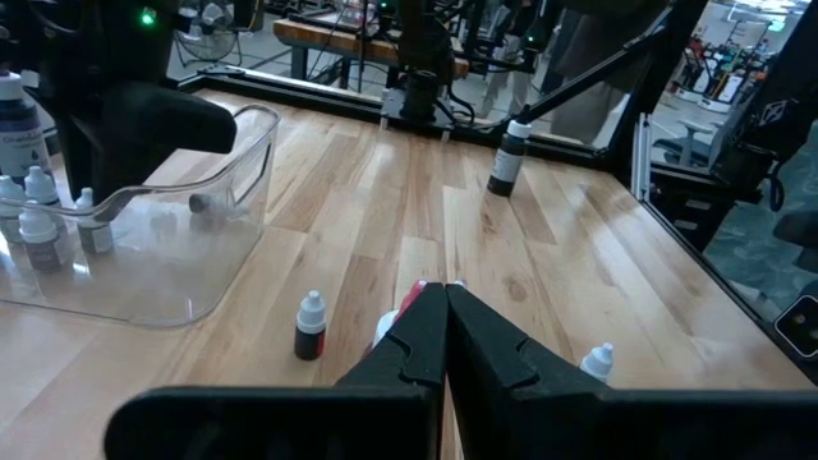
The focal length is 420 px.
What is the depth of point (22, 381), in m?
0.218
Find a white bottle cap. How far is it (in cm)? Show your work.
Location: (311, 321)
Endpoints: (311, 291), (311, 332)
Size in pixels = 332 − 291 = 41 px
Physical size ≈ 2.6 cm
Distance from the camera = focal length × physical size ÷ size in pixels = 420 × 2.6 ÷ 41 = 26.6 cm
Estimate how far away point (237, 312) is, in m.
0.290
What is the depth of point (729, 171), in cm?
74.8
